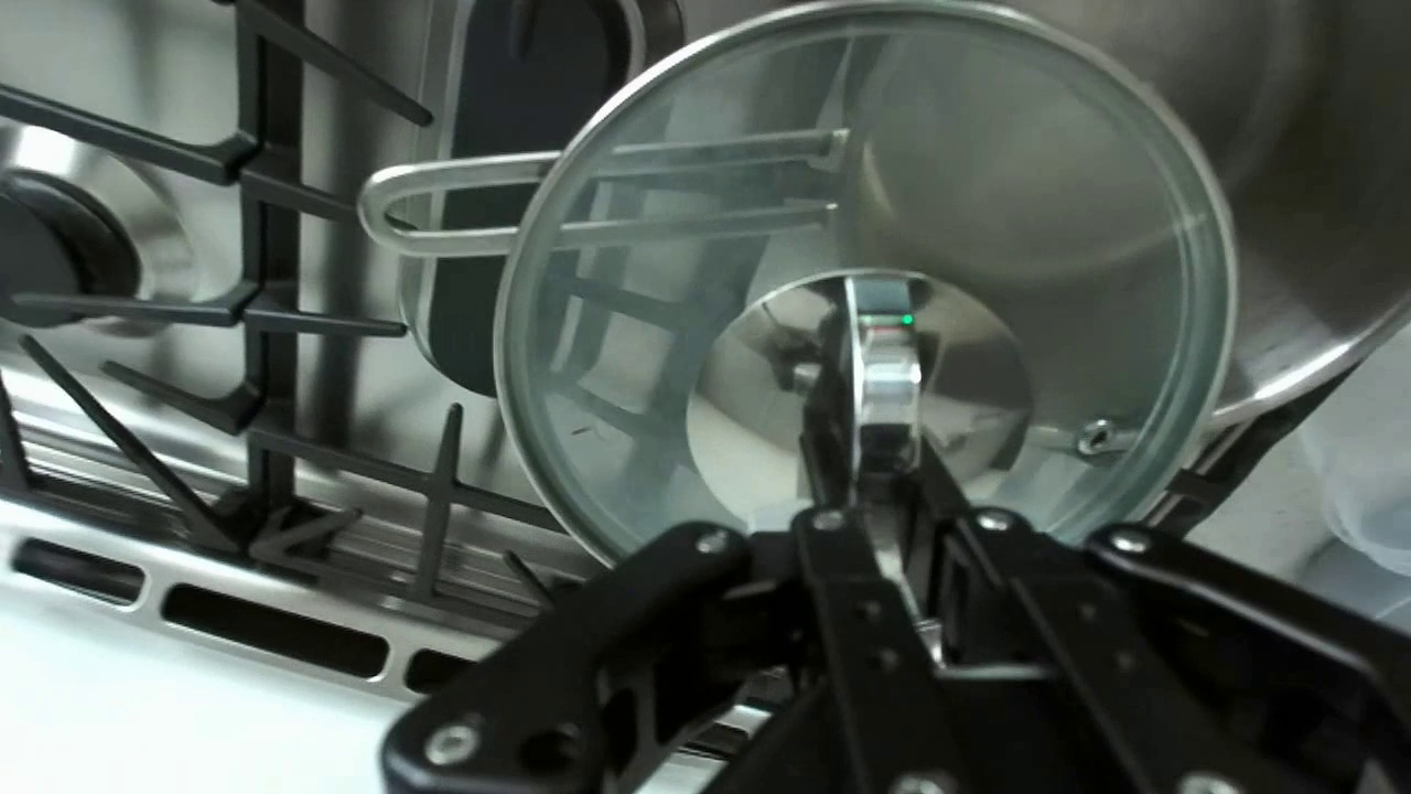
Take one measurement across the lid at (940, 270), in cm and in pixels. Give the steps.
Real span ≈ 15.8 cm
Edges: (500, 291), (1232, 257)
Span in pixels = √((1232 − 500)² + (291 − 257)²) = 733 px
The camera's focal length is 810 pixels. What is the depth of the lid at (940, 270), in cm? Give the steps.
Distance from the camera = focal length × real span ÷ span in pixels = 810 × 15.8 ÷ 733 = 17.5 cm
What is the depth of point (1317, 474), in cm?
43.9
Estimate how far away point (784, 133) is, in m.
0.168
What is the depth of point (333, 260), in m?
0.441
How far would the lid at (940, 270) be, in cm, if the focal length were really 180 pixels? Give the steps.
Distance from the camera = focal length × real span ÷ span in pixels = 180 × 15.8 ÷ 733 = 3.9 cm
